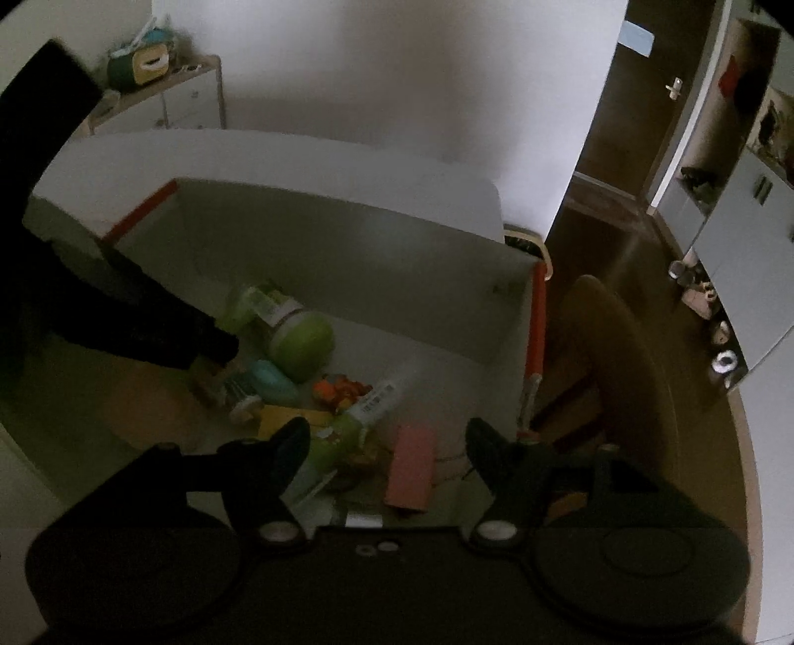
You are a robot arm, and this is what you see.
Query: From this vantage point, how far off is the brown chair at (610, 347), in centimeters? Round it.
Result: 30 centimeters.
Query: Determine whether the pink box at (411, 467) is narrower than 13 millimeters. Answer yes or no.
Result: No.
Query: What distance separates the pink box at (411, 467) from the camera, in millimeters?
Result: 190 millimeters.
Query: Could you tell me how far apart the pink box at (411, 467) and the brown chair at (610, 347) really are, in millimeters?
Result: 233 millimeters.
